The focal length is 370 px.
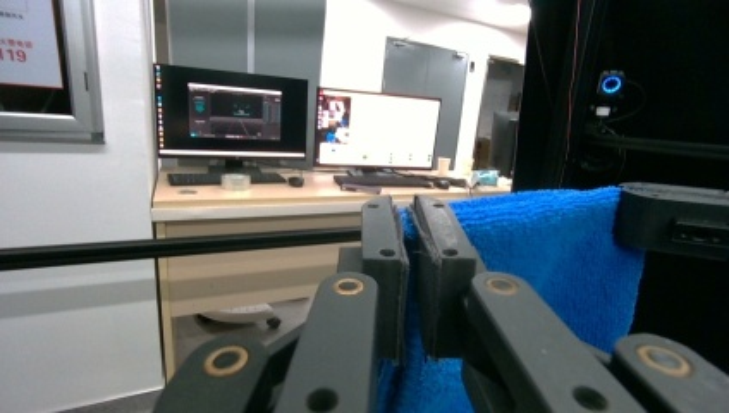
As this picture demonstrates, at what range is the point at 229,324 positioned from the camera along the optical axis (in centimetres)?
177.7

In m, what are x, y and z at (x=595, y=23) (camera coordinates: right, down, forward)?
(0.780, -0.621, 1.252)

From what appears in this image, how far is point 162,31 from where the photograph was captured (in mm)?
1540

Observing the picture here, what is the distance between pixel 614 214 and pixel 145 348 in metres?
1.415

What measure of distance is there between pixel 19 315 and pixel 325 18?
1.626 meters

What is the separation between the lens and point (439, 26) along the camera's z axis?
4.778 meters

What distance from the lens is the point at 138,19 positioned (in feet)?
3.327

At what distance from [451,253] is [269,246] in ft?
3.137

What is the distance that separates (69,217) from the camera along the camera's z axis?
102.1 cm

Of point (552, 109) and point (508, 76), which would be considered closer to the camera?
point (552, 109)

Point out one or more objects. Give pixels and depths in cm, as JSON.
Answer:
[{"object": "blue towel", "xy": [540, 250], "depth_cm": 14.4}]

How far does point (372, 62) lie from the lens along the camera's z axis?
450.2 centimetres

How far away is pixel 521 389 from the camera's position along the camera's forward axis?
50mm

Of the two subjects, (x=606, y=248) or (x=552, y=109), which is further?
(x=552, y=109)

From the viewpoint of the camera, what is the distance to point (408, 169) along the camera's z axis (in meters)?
1.891

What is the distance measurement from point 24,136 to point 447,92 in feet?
15.768

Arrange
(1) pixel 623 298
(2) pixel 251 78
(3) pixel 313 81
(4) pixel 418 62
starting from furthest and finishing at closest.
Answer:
(4) pixel 418 62 > (3) pixel 313 81 > (2) pixel 251 78 > (1) pixel 623 298

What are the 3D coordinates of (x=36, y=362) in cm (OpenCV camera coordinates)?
(-95.6, 45.2, 108.1)
